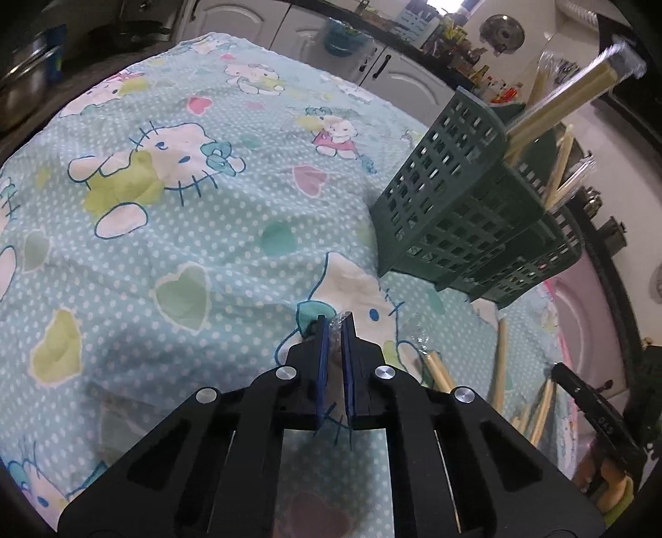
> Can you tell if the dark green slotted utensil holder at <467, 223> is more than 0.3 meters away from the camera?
No
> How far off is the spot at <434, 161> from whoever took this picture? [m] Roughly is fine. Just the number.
0.14
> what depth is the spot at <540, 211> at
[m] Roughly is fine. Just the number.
0.11
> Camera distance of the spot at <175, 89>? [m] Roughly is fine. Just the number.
0.18
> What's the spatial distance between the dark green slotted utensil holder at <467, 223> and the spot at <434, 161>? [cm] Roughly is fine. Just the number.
4
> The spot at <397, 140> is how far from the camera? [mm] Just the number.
323
